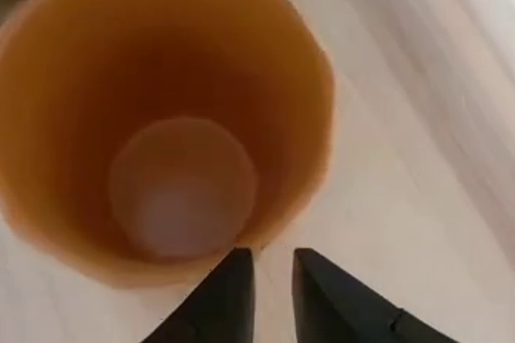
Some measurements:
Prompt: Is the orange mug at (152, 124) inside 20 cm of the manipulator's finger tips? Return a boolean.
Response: True

